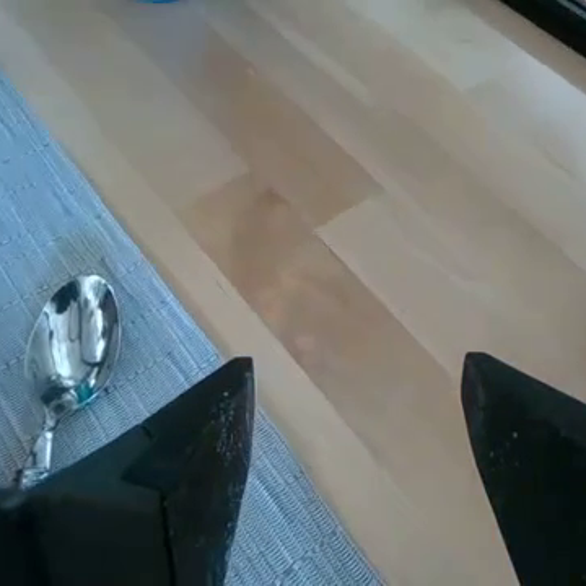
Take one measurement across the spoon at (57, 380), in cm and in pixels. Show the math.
True size ≈ 3.1 cm
Opposite edges: (26, 370), (97, 394)
Size in pixels = √((97 - 26)² + (394 - 370)²) = 75 px
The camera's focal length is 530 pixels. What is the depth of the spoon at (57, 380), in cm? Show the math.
Depth = focal length · true size / size in pixels = 530 · 3.1 / 75 = 21.9 cm
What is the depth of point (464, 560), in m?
0.19
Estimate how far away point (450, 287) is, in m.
0.25
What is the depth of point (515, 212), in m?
0.28
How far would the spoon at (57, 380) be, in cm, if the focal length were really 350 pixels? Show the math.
Depth = focal length · true size / size in pixels = 350 · 3.1 / 75 = 14.5 cm
